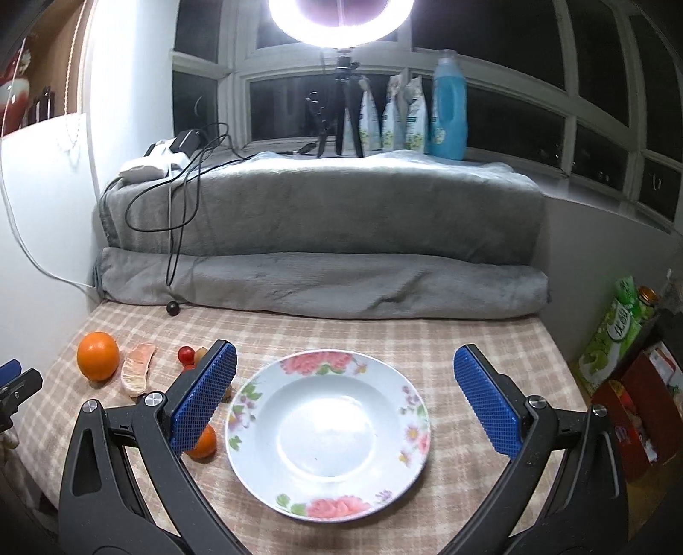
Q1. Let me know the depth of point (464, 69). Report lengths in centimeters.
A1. Approximately 76.4 centimeters

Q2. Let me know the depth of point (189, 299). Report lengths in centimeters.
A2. Approximately 37.5 centimeters

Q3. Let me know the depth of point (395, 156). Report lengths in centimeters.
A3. Approximately 37.5 centimeters

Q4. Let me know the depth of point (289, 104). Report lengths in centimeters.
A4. Approximately 95.4 centimeters

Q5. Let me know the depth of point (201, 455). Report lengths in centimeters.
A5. Approximately 16.8 centimeters

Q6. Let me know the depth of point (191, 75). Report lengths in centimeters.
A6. Approximately 63.1 centimeters

